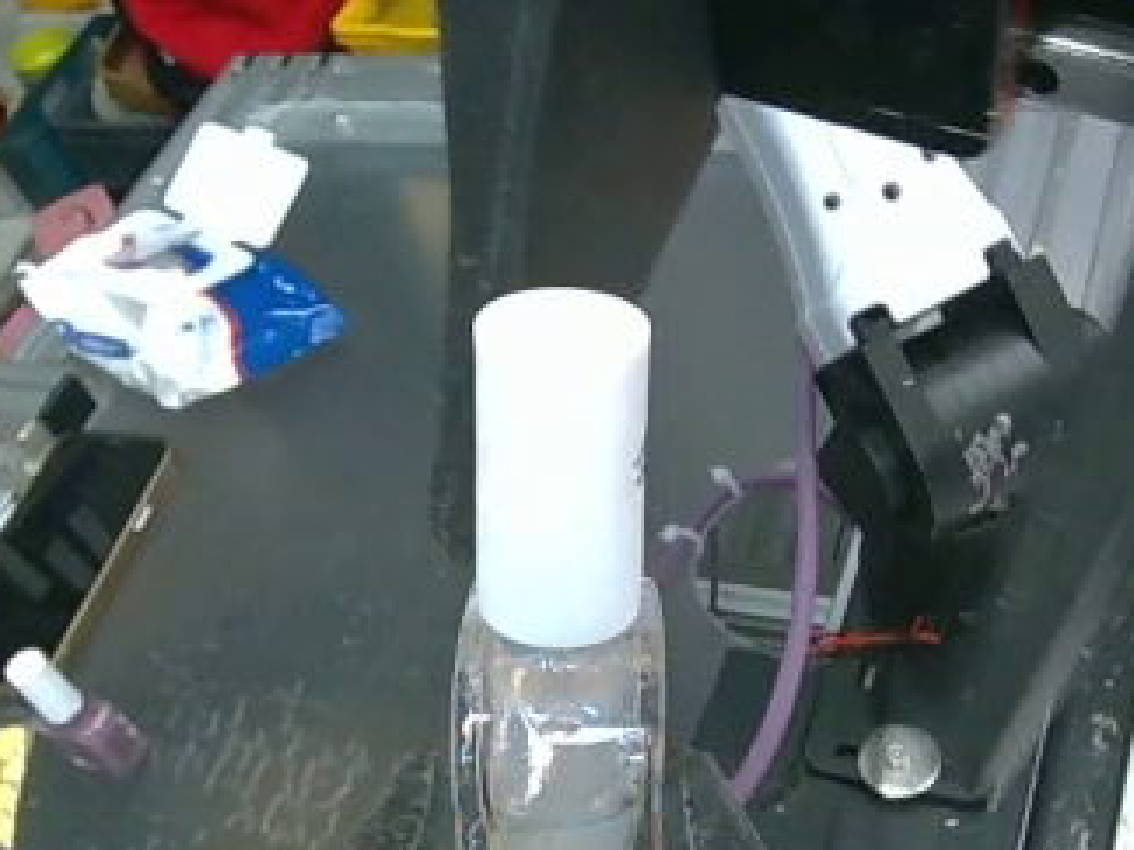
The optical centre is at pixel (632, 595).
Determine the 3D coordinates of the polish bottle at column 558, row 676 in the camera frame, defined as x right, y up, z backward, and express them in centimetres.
(-0.7, -0.8, -13.1)

